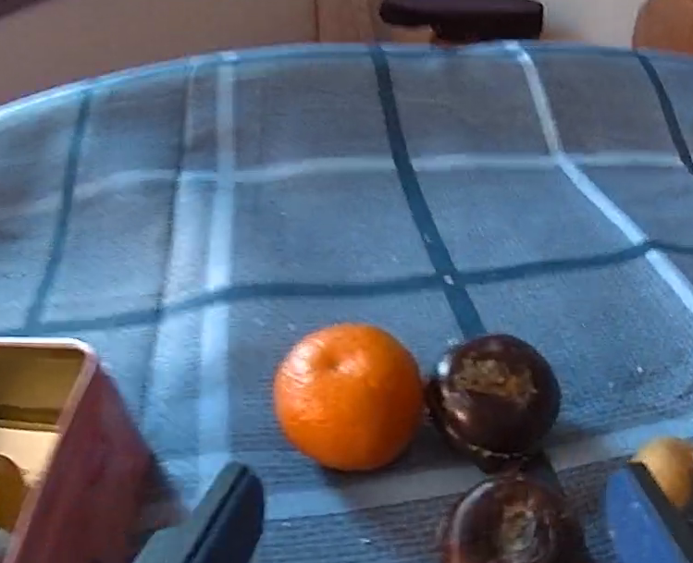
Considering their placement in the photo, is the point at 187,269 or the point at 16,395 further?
the point at 187,269

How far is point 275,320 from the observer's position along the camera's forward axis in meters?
0.23

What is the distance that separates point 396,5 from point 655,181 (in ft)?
5.76

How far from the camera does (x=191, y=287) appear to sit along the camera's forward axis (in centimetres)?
25.2

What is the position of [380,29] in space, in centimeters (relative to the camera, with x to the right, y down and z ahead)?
(11.7, -109.8, 228.7)

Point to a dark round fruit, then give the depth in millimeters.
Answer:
[493,399], 164 millimeters

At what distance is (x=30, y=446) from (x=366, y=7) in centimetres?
237.0

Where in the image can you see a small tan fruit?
(671, 469)

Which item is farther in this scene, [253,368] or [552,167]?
[552,167]

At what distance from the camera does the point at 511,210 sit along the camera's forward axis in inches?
11.57

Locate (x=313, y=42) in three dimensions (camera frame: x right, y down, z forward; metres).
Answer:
(-0.164, -0.995, 2.212)

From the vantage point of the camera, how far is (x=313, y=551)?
0.493ft

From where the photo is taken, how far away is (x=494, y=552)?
126mm

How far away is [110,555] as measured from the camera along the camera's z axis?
145 millimetres

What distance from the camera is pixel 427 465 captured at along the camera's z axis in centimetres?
17.3

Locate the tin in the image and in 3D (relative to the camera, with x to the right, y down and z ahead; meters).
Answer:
(77,432), at (-0.076, 0.040, 0.140)

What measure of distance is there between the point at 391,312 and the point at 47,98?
1.015 ft

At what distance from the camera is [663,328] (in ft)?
0.70

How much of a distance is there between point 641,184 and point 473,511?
264 millimetres

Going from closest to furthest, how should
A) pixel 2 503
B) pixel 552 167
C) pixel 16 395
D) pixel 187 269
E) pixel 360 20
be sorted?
pixel 2 503 < pixel 16 395 < pixel 187 269 < pixel 552 167 < pixel 360 20
